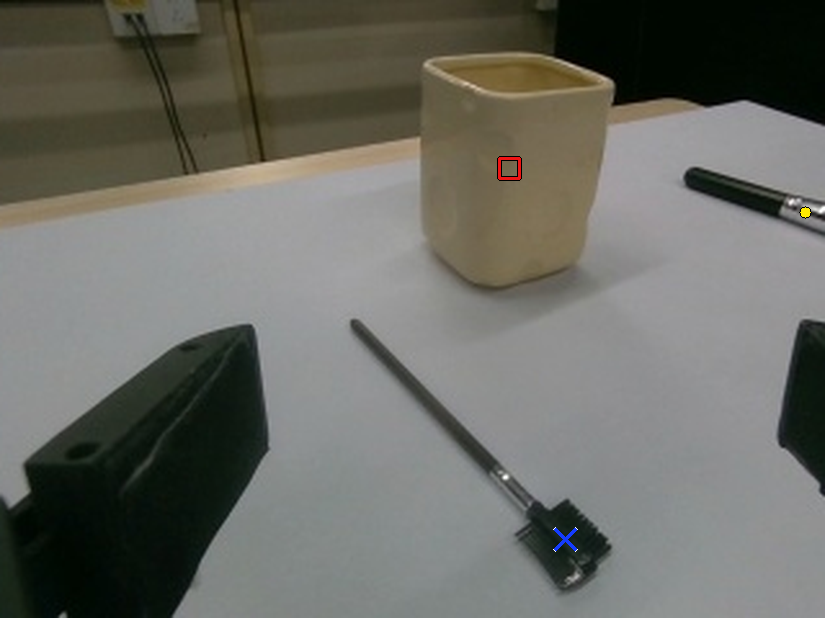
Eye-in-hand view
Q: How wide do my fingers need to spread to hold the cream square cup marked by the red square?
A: About 9.7 cm across.
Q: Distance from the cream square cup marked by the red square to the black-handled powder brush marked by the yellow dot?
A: It's about 25.5 cm.
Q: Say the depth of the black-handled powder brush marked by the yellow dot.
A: It's roughly 39.6 cm from the lens.
